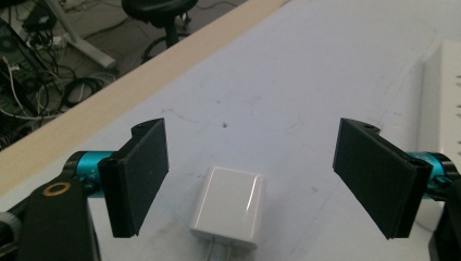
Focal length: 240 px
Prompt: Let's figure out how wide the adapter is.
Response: Close to 4.4 centimeters.

